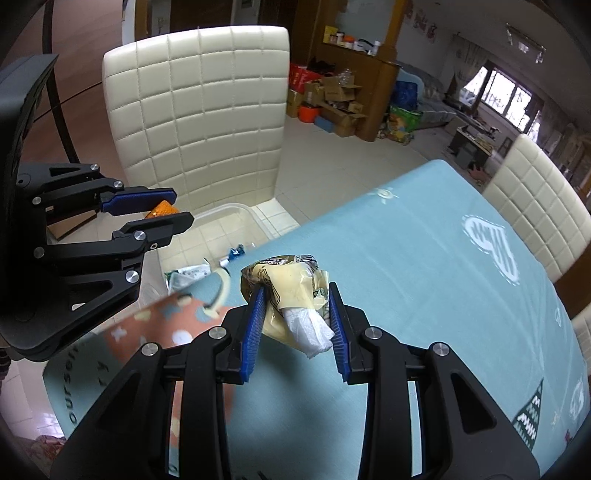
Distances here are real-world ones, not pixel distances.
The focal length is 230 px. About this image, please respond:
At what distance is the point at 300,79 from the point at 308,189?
1.31 m

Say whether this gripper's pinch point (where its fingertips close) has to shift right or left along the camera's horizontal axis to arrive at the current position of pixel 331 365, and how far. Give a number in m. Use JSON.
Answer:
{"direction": "right", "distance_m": 0.029}

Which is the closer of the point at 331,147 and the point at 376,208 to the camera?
the point at 376,208

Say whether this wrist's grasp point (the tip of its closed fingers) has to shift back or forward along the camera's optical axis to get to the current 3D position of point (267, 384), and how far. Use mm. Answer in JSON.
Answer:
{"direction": "forward", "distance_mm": 19}

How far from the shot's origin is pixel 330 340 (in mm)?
84

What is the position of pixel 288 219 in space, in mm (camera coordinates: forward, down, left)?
(674, -50, 20)

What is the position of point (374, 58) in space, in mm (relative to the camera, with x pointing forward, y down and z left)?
(1491, -1600, -713)

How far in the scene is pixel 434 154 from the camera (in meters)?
2.29

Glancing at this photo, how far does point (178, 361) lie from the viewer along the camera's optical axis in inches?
2.46

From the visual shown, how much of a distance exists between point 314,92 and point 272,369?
2.30m

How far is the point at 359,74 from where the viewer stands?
169.1cm

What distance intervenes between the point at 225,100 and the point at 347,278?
0.42 metres

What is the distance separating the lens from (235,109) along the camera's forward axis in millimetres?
423

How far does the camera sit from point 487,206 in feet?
1.20

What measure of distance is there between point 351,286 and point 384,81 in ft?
6.99

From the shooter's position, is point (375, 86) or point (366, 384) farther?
point (375, 86)

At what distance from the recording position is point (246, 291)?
0.428 ft

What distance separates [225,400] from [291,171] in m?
1.55

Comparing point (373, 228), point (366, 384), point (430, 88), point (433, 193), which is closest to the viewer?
point (366, 384)

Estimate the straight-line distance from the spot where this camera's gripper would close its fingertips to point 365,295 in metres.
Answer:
0.10

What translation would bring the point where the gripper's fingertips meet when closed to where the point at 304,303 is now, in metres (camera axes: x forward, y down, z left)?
(-0.036, -0.008, -0.003)

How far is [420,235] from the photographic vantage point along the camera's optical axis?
0.886 feet

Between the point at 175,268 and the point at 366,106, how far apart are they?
2.13 m

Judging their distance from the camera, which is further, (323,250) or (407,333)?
(323,250)

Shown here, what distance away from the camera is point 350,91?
5.888 feet

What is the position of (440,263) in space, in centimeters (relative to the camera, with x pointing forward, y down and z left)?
(24.6, 3.4, -18.5)

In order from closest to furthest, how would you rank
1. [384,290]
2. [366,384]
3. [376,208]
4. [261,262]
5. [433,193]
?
1. [261,262]
2. [366,384]
3. [384,290]
4. [376,208]
5. [433,193]
